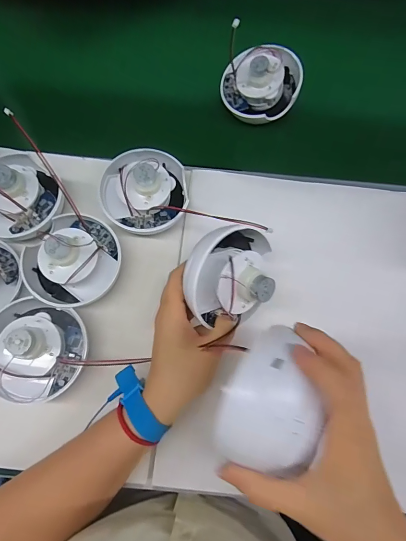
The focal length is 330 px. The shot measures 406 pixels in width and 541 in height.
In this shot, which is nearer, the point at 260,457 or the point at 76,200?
the point at 260,457

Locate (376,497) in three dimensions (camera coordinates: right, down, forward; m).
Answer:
(0.117, 0.153, 0.223)

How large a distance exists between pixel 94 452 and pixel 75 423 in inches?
3.53

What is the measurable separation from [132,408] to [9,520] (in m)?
0.133

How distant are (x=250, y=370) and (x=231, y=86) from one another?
0.403m

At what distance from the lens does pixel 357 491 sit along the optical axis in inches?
8.70

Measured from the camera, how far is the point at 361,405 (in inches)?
9.26

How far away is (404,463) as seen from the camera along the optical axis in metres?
0.420

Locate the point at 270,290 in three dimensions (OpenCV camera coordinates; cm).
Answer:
(6.4, 1.9, 31.5)

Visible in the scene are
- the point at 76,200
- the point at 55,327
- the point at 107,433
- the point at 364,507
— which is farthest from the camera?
the point at 76,200

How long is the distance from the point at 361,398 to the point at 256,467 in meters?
0.088

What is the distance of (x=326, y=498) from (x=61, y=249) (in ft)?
1.014

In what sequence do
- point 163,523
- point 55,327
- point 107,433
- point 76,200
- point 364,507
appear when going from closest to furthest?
1. point 364,507
2. point 163,523
3. point 107,433
4. point 55,327
5. point 76,200

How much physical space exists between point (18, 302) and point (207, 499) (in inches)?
11.61

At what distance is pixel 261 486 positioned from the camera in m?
0.226

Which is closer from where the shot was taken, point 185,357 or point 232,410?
point 232,410

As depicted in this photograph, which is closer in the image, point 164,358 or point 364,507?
point 364,507

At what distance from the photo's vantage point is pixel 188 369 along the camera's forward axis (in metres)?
0.295

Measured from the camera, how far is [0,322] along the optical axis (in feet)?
1.161

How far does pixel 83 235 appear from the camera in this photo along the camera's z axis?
37.0 cm

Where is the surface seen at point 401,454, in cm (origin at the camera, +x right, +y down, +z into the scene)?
(25.6, 23.6, 42.6)

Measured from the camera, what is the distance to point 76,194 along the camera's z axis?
43.2 centimetres

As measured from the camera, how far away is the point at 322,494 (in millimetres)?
221
